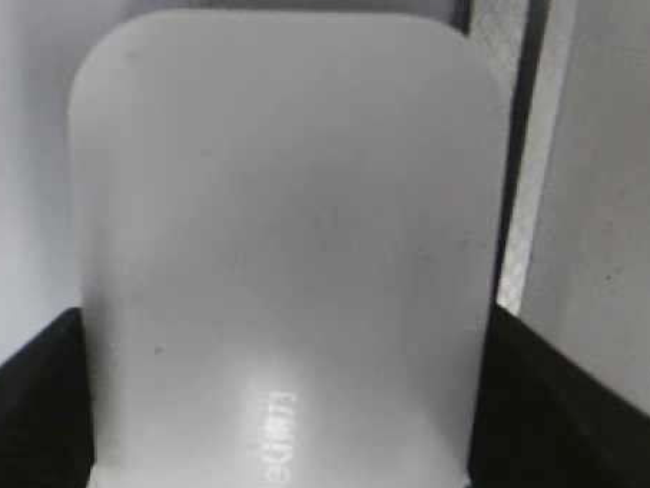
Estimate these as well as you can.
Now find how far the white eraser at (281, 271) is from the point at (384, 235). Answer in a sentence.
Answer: They're about 0.016m apart.
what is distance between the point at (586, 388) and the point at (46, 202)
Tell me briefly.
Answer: Roughly 0.109m in a straight line.
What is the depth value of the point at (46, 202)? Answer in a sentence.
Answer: It's 0.146m away.
